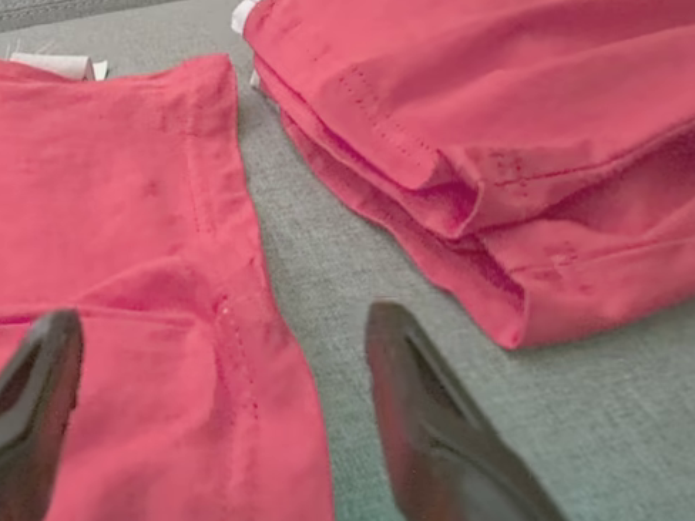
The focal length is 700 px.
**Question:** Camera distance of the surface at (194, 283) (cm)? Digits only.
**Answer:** 17.1

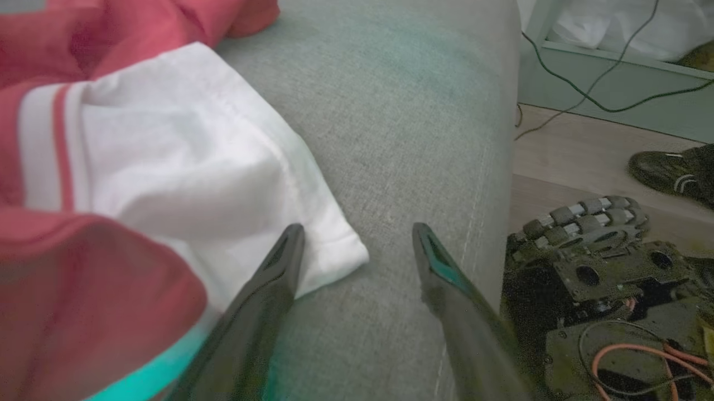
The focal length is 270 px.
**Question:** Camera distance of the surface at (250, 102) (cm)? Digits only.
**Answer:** 12.0

